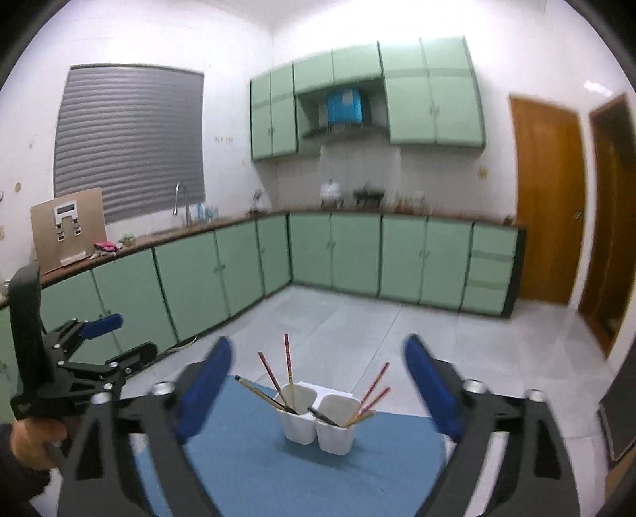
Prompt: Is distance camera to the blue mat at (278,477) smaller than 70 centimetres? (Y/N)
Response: Y

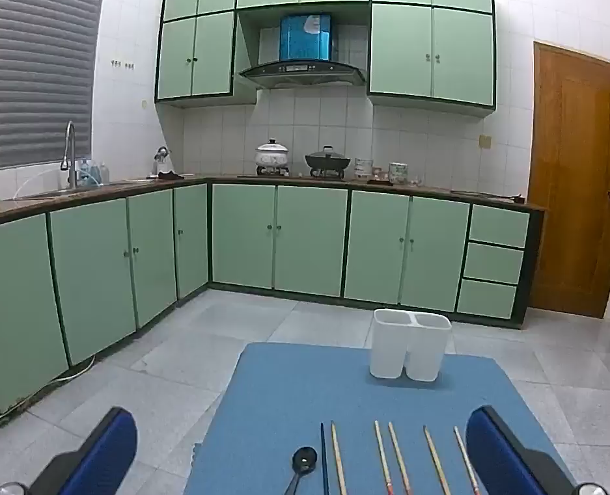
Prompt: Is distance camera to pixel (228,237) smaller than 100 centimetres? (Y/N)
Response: N

